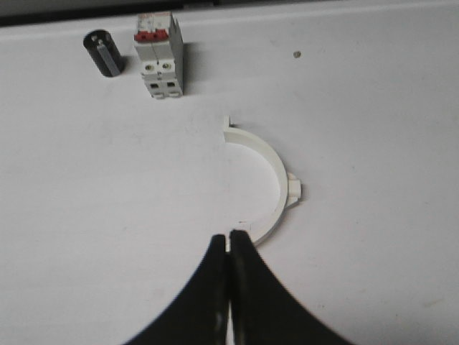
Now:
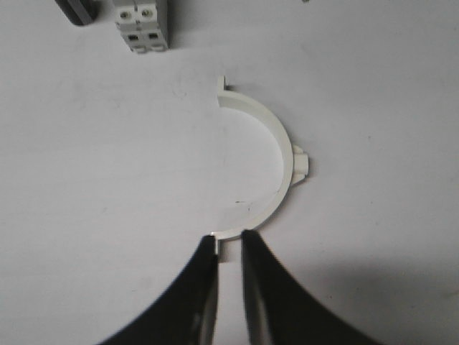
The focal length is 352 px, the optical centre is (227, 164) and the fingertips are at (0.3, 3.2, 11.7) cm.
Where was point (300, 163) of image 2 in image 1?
[294, 188]
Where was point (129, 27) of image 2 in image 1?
[151, 77]
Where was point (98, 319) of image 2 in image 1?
[117, 326]
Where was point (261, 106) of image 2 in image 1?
[260, 141]
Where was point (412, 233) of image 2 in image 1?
[394, 250]
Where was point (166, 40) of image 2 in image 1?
[181, 88]
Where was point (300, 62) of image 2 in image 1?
[294, 105]
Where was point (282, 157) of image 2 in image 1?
[279, 184]
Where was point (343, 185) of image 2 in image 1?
[332, 207]
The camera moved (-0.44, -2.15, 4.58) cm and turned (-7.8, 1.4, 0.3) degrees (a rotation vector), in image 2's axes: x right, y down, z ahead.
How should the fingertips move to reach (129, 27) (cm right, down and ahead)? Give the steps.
Match in image 1: (151, 77)
Lens distortion: small
Corrected for the turn = (151, 77) rotated by (7.8, -1.4, -0.3) degrees = (138, 24)
Shift in x = 138 - 129 = 9 px, too small to triangulate
Depth by eye ≈ 29.4 cm
Right of the camera ≈ -8.1 cm
Down from the camera ≈ -11.3 cm
Offset = (right, down, depth) - fingertips = (-8.1, -11.3, 29.4) - (0.3, 3.2, 11.7) = (-8.4, -14.5, 17.7) cm
Between the fingers? no
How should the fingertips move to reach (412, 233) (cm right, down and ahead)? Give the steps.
Match in image 1: (394, 250)
Lens distortion: small
Corrected for the turn = (394, 250) rotated by (7.8, -1.4, -0.3) degrees = (380, 199)
Shift in y = 199 - 233 = -34 px
Pixels from centre = 199 - 164 = 35 px
Depth = (focal length * move down - pixels from centre * move ahead) / shift = (352 * (-2.15) - 35 * 4.58) / (-34) = (-756.8 - 160.3) / (-34) = -917.1 / (-34) = 27.0 cm
Right of the camera = (x - centre x) * depth / focal length = (412 - 227) * 27.0 / 352 = 14.2 cm
Down from the camera = (y - centre y) * depth / focal length = (233 - 164) * 27.0 / 352 = 5.3 cm
Offset = (right, down, depth) - fingertips = (14.2, 5.3, 27.0) - (0.3, 3.2, 11.7) = (13.9, 2.1, 15.3) cm
Between the fingers? no
